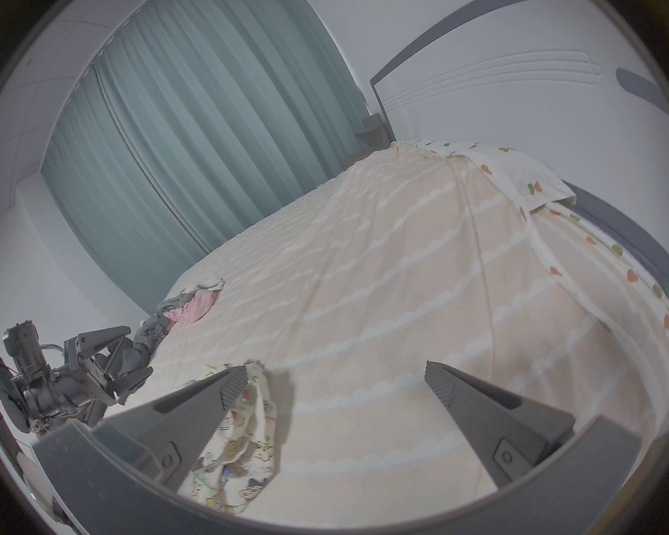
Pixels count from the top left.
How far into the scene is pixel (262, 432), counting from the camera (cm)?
18.6 centimetres.
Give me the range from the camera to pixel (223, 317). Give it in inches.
19.2 inches.
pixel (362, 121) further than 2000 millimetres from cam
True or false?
False.
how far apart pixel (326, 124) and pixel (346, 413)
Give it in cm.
162.4 centimetres.
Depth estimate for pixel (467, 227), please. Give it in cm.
24.2 centimetres.
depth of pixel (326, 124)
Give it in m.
1.228 metres.
